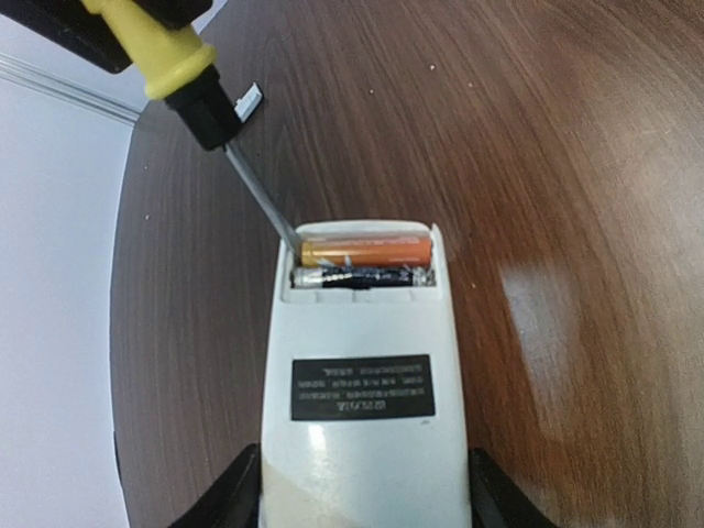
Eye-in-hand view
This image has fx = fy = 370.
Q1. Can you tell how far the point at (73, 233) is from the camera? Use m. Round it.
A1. Roughly 0.48 m.

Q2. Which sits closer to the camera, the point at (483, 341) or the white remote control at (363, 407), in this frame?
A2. The white remote control at (363, 407).

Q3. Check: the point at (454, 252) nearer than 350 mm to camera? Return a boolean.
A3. True

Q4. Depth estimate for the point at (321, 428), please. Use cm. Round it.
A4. Roughly 9 cm.

